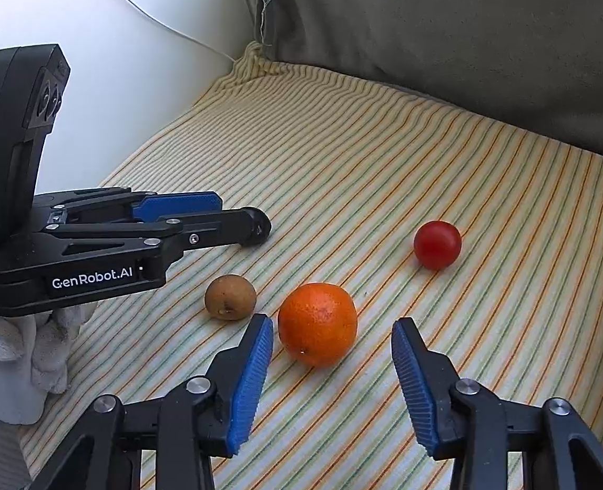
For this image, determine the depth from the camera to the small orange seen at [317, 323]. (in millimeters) 126 mm
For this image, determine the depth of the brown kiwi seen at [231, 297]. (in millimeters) 163 mm
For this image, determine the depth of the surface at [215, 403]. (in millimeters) 73 mm
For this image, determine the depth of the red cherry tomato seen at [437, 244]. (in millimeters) 150 mm
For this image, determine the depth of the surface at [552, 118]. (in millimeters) 180 mm
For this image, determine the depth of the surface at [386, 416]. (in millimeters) 121 mm
